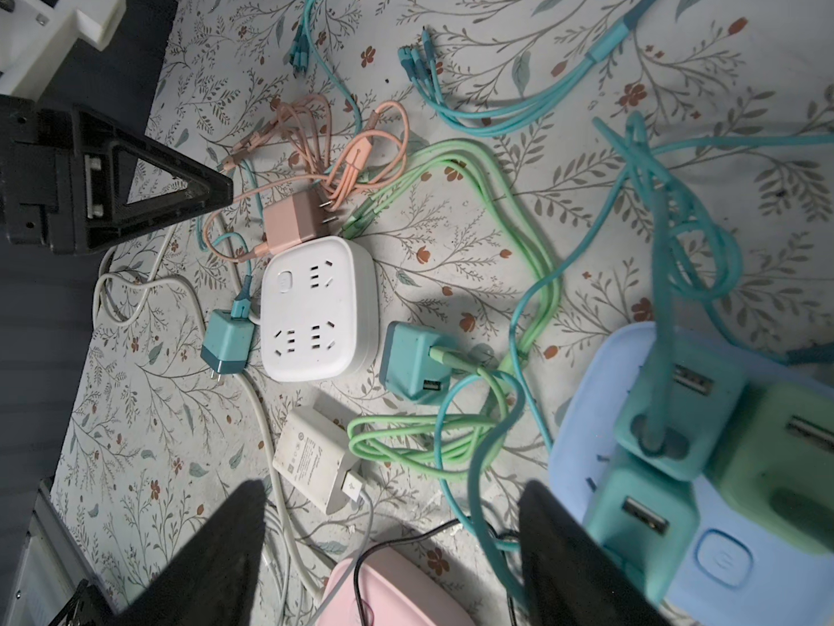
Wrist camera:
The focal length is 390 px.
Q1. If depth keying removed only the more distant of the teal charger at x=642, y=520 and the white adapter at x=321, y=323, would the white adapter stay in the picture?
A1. No

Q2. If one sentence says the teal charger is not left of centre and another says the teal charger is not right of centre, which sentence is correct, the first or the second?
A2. The first

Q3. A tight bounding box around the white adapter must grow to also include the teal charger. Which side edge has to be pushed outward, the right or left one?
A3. Right

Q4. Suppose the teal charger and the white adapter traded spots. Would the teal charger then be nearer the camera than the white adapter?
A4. No

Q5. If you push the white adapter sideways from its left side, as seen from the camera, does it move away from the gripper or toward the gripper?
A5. Toward the gripper

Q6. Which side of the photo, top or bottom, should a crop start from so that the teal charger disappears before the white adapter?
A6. Bottom

